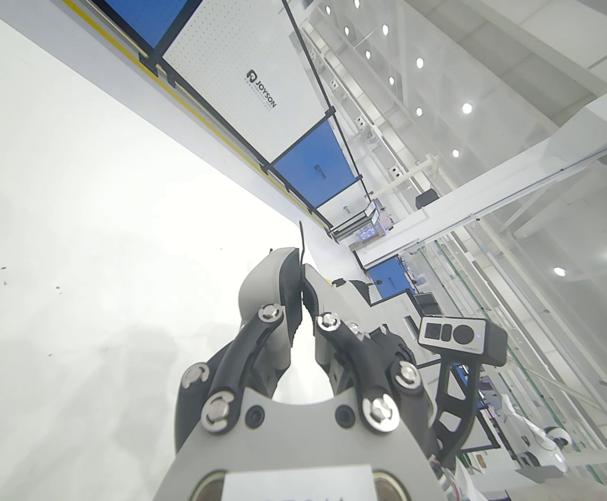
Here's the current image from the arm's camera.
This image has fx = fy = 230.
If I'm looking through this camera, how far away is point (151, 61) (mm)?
Point (151, 61) sits about 1538 millimetres away.

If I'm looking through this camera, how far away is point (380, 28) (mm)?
Point (380, 28) sits about 4242 millimetres away.

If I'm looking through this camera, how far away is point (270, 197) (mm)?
Point (270, 197) sits about 2253 millimetres away.

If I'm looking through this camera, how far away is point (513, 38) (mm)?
Point (513, 38) sits about 2522 millimetres away.

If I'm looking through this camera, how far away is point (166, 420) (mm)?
Point (166, 420) sits about 177 millimetres away.

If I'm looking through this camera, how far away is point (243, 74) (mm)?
Point (243, 74) sits about 1700 millimetres away.

